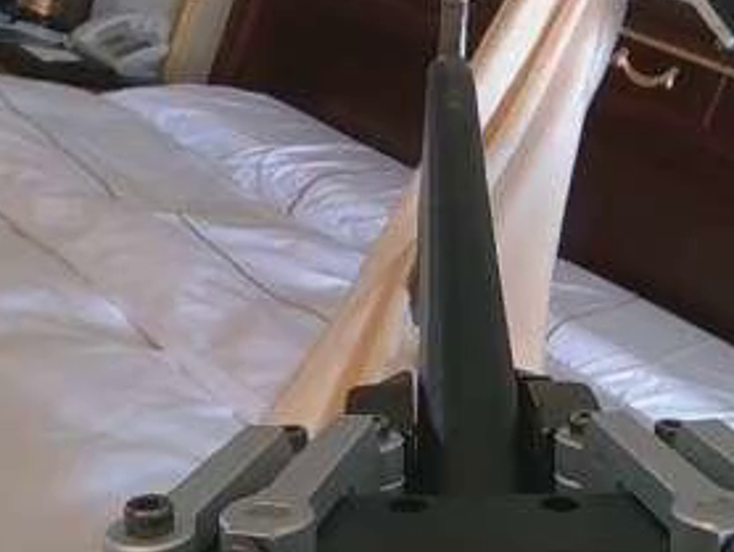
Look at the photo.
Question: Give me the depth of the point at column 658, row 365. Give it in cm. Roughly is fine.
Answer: The camera is 155 cm from the point at column 658, row 365.

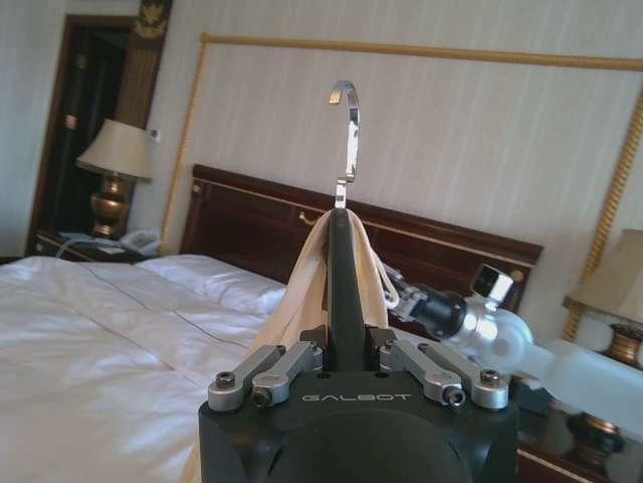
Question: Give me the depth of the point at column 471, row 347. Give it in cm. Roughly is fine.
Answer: The camera is 54 cm from the point at column 471, row 347.

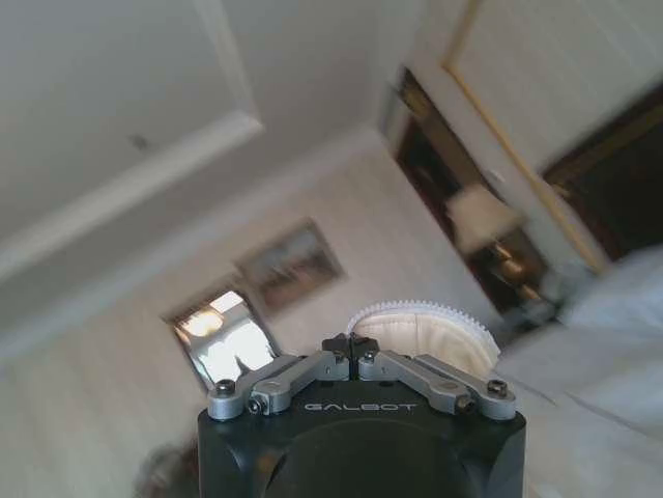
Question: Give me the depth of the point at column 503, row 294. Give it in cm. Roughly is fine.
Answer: The camera is 344 cm from the point at column 503, row 294.

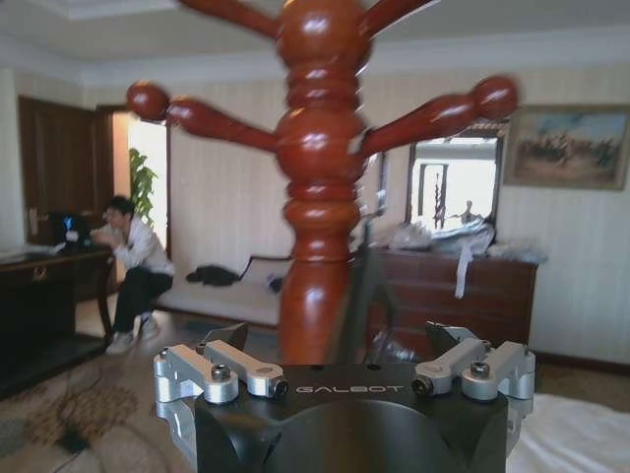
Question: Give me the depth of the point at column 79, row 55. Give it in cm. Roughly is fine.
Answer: The camera is 382 cm from the point at column 79, row 55.

